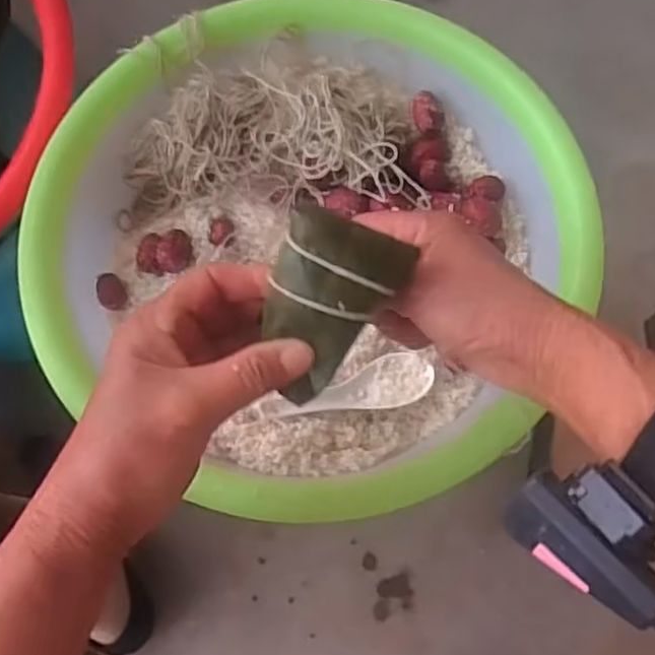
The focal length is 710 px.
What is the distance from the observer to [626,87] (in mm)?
975

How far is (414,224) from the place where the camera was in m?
0.358

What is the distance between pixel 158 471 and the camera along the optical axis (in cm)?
29.0

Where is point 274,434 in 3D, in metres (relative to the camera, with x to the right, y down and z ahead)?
(-0.033, 0.067, 0.447)

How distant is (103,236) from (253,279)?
0.228m

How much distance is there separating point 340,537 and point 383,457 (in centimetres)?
33.1

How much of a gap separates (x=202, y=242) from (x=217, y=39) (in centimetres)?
15.3

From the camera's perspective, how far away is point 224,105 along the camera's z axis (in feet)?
1.691

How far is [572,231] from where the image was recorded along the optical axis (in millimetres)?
465

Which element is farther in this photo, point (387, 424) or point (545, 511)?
point (387, 424)

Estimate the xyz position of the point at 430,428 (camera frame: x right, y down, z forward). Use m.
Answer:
(0.071, 0.070, 0.494)

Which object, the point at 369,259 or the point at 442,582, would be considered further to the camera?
the point at 442,582

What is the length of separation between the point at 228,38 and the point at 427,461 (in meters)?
0.344

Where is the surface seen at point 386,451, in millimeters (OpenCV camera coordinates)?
(40, 83, 477)

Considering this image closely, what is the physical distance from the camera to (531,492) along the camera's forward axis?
0.300m

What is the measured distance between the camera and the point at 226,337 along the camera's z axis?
35.2 centimetres

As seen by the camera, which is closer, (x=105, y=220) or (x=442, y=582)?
(x=105, y=220)

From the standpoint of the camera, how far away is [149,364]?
0.305 m

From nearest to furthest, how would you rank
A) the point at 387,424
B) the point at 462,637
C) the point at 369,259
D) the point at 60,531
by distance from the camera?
the point at 60,531, the point at 369,259, the point at 387,424, the point at 462,637

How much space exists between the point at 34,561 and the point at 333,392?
0.252 m

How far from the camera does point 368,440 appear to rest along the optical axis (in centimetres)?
48.0

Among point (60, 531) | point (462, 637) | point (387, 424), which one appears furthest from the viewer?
point (462, 637)

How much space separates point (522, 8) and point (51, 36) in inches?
28.17
